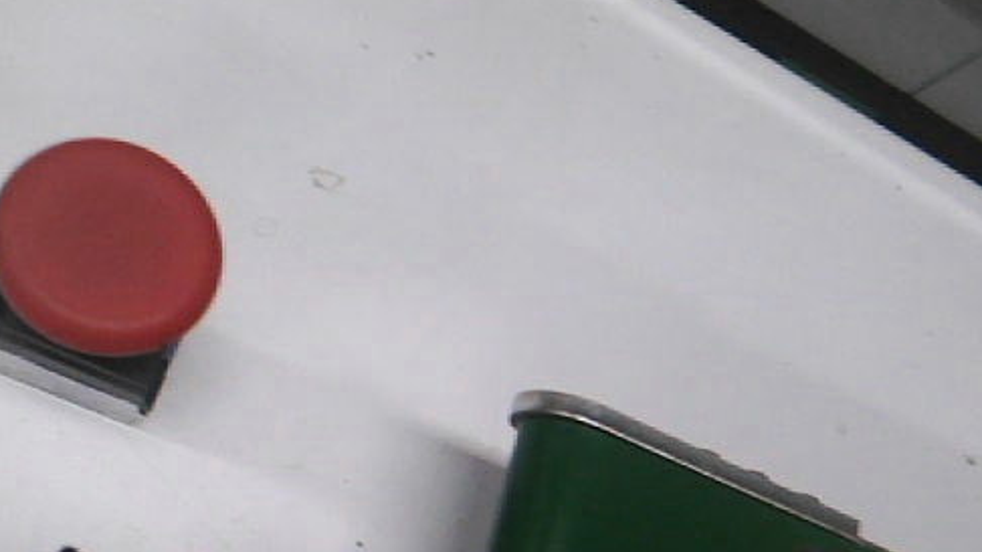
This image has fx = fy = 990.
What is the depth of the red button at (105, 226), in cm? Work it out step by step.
Physical size ≈ 3.8 cm
Endpoints: (105, 140), (105, 354)
Size in the image = 354 − 140 = 214 px
Distance from the camera = focal length × physical size ÷ size in the image = 990 × 3.8 ÷ 214 = 17.6 cm
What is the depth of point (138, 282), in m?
0.172
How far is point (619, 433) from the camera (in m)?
0.206
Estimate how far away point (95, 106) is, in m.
0.251
